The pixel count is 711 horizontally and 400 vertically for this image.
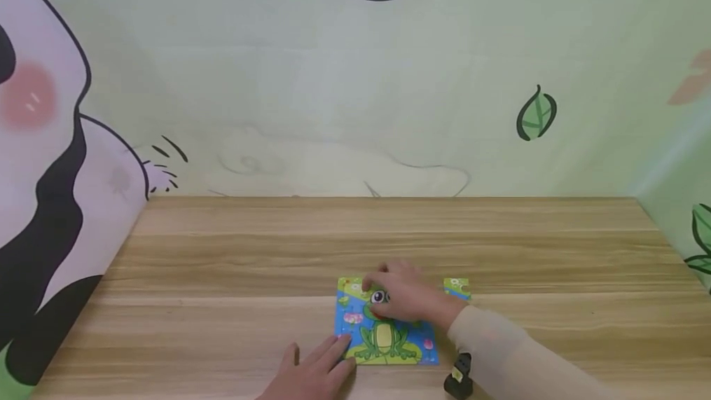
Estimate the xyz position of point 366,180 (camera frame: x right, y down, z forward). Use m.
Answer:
(0.023, -0.042, 0.711)

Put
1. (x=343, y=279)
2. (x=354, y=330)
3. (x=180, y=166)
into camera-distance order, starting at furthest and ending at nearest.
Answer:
(x=180, y=166) → (x=343, y=279) → (x=354, y=330)

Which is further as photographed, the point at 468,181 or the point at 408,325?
the point at 468,181

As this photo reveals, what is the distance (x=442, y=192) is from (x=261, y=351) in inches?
17.72

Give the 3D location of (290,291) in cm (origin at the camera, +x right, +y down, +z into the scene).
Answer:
(-10.5, 16.4, 59.8)

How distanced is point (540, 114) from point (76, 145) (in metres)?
0.706

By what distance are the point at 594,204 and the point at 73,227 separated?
911 mm

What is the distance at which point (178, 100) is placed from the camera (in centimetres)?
55.9

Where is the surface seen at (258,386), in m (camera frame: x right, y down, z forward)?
(-0.129, 0.277, 0.502)

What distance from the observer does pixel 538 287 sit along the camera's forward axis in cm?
60.0

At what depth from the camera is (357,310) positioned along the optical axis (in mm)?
568

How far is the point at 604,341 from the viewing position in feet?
1.704

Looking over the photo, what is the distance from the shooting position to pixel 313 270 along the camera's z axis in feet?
2.048

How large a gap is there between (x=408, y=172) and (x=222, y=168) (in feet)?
1.140

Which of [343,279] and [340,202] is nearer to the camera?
[343,279]

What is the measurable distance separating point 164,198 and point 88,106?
9.52 inches

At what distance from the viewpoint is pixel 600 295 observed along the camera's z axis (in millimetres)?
583

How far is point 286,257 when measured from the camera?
644 millimetres

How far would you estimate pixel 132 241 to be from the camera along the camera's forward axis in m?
0.683

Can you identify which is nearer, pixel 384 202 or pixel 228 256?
pixel 228 256

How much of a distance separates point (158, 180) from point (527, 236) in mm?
719

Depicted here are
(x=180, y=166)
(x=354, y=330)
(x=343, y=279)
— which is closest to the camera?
(x=354, y=330)

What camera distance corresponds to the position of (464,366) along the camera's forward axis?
1.371 feet
